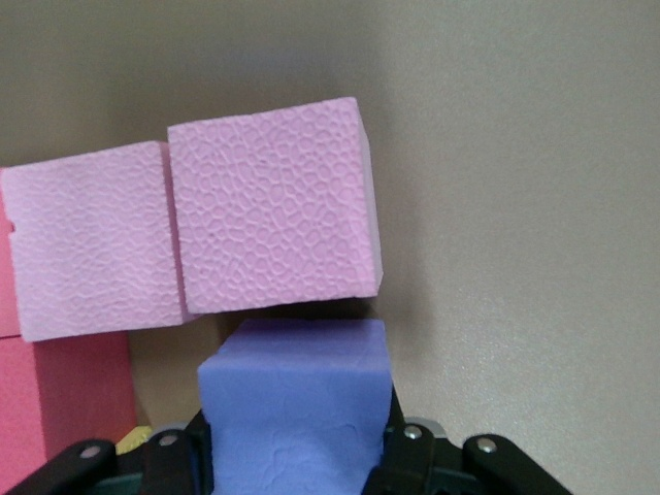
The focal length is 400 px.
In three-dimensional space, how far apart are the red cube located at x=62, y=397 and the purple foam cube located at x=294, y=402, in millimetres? Approximately 97 mm.
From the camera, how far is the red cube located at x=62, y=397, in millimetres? Approximately 150 mm.
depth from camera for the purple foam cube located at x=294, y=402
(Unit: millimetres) Approximately 119 mm.
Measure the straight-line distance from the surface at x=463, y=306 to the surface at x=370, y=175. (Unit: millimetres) Approximately 71 mm.
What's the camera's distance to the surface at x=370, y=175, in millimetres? Approximately 156 mm.
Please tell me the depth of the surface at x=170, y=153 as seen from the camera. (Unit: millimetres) Approximately 127 mm.
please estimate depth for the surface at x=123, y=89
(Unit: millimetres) Approximately 194 mm.
